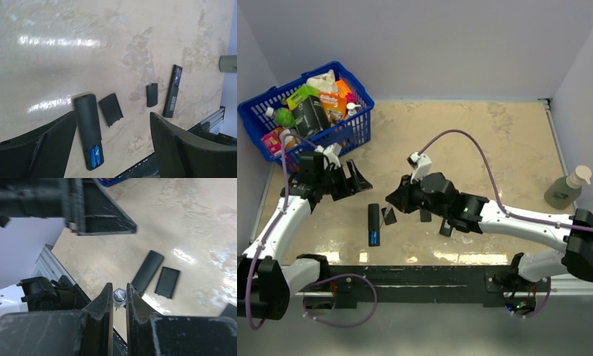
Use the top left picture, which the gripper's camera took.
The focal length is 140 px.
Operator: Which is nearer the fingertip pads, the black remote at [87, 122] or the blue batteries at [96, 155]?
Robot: the black remote
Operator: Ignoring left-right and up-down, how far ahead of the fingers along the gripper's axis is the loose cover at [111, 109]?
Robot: approx. 8.3 cm
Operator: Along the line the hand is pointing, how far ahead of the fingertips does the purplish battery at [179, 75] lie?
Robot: approx. 22.2 cm
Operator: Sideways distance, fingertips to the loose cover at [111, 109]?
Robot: left by 1.0 cm
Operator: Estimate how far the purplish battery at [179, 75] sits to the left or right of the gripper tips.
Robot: right by 17.5 cm
